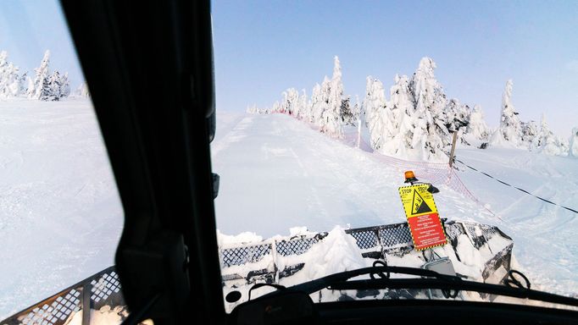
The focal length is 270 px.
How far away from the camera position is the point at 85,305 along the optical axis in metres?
2.39

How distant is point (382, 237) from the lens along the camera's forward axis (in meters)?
5.39

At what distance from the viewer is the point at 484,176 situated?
885 inches

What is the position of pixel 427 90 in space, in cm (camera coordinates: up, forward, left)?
(741, 2800, -1434)

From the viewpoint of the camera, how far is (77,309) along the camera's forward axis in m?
2.33

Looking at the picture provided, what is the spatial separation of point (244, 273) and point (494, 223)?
1190cm

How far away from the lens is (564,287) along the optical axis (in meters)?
6.89

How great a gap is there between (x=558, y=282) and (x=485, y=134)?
63261mm

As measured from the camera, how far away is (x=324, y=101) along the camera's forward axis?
49344mm

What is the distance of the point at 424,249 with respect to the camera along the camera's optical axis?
208 inches

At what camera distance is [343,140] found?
4306cm

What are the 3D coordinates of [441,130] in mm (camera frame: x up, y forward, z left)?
(3413, 29062, -16426)

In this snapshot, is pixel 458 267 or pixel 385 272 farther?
pixel 458 267

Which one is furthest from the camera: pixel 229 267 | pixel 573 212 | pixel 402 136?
pixel 402 136

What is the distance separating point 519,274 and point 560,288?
24.9ft

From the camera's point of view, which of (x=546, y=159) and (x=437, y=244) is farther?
(x=546, y=159)

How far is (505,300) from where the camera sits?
1796mm

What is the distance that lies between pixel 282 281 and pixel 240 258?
838 millimetres

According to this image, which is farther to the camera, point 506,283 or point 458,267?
point 458,267

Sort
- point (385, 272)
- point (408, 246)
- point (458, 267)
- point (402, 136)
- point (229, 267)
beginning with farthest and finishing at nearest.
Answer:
point (402, 136) → point (408, 246) → point (229, 267) → point (458, 267) → point (385, 272)

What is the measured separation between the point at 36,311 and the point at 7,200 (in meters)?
10.9

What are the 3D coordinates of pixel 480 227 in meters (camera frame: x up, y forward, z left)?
(-1.33, 5.57, -3.93)

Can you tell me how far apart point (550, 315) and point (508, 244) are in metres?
4.48
